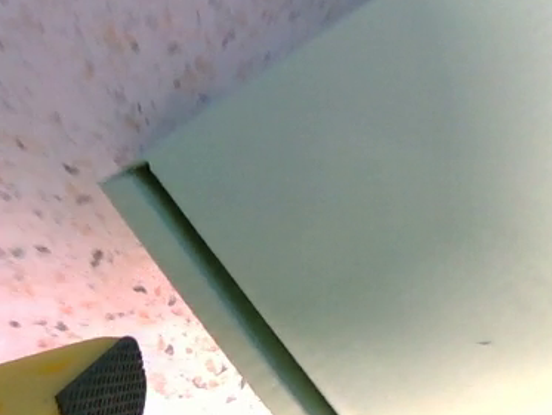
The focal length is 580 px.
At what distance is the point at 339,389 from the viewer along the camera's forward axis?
0.12m

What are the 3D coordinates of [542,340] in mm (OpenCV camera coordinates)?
(58, 29, 122)

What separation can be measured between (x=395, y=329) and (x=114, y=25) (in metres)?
0.10

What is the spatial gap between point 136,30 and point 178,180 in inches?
2.11

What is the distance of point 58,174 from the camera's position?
0.14 m

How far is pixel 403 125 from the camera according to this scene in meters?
0.11

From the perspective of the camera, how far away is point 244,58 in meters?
0.14

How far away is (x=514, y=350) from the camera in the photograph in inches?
4.78

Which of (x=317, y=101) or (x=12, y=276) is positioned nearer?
(x=317, y=101)

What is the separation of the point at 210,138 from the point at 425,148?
0.137 feet

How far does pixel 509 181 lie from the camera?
11.6 cm

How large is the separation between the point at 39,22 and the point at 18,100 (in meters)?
0.02

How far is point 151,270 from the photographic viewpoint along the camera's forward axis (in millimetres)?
148

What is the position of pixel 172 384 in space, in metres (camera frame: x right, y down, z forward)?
(-0.025, 0.044, 0.152)

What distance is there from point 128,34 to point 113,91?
14mm

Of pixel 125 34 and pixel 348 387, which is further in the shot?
pixel 125 34

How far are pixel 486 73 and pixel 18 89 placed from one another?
0.344 feet

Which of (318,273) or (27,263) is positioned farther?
(27,263)

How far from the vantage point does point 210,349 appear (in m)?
0.15

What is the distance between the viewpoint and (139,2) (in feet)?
0.46

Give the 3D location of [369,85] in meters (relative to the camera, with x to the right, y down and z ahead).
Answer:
(0.018, -0.024, 0.109)
